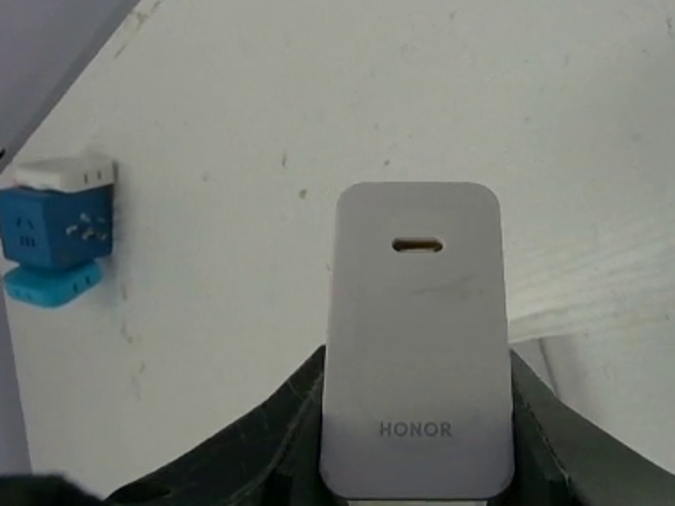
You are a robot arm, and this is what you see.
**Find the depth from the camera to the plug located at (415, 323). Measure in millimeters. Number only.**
108

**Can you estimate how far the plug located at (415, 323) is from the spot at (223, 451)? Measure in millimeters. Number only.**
35

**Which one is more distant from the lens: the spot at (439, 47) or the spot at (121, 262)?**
spot at (121, 262)

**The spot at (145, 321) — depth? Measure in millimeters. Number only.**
578

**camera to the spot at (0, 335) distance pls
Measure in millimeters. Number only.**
866

